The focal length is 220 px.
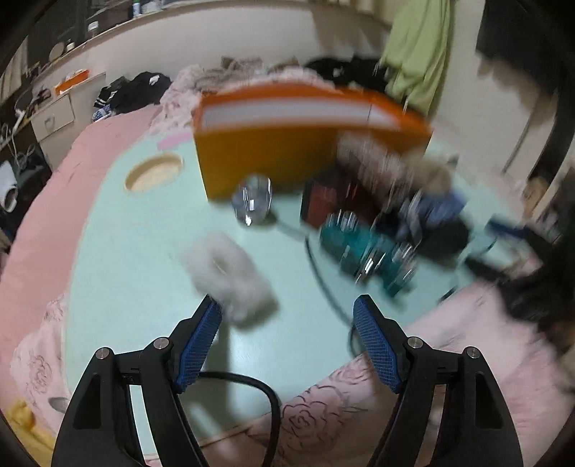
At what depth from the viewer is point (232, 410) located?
86 mm

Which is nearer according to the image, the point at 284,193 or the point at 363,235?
the point at 363,235

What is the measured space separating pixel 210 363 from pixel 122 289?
83 mm

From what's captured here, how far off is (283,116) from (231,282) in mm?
218

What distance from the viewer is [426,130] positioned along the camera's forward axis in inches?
6.36

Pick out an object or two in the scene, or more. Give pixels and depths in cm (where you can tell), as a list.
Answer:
- mint tabletop (144, 258): 13.9 cm
- black cable (323, 287)
- white fluffy scrunchie (228, 274): 11.1 cm

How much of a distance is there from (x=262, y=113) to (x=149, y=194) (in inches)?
6.14

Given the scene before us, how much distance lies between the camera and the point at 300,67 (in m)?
1.004

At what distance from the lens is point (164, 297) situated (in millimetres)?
122

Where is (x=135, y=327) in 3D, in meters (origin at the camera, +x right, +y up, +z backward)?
(-0.094, -0.055, -0.107)

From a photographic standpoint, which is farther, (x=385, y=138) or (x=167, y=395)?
(x=385, y=138)

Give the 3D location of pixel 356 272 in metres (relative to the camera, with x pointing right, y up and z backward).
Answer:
(0.044, -0.020, -0.133)

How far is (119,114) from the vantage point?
783 mm

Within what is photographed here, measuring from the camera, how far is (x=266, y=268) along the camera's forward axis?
0.140 metres

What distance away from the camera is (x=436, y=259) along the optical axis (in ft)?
0.491

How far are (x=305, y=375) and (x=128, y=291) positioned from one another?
0.125 meters

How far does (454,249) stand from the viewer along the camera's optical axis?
132mm

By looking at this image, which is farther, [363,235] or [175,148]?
[175,148]
